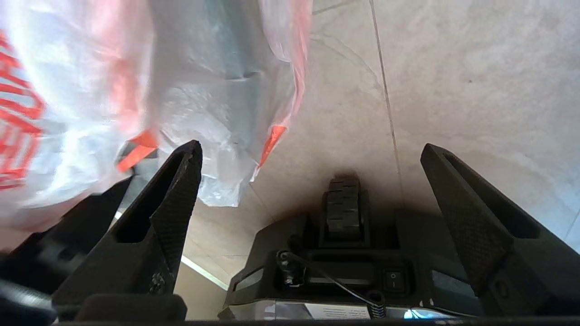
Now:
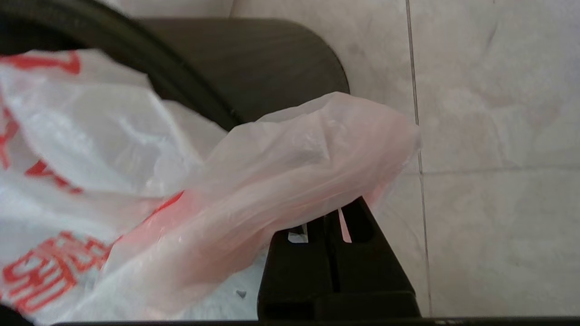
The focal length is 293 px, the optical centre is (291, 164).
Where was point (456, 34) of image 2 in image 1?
out of view
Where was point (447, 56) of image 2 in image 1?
out of view
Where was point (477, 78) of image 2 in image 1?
out of view
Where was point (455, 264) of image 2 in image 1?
[412, 90]
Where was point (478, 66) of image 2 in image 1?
out of view
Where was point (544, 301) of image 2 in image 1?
[492, 106]
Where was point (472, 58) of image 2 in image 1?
out of view
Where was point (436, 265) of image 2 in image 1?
[395, 96]
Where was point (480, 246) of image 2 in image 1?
[434, 65]
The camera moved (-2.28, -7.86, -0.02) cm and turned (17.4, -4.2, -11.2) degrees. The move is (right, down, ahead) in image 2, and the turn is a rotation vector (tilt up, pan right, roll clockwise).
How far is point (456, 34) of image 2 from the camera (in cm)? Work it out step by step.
Match in image 1: out of view, so can't triangulate
Depth by eye ≈ 29.8 cm
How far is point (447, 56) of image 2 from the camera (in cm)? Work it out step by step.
Match in image 1: out of view, so can't triangulate
Depth by eye ≈ 30.8 cm
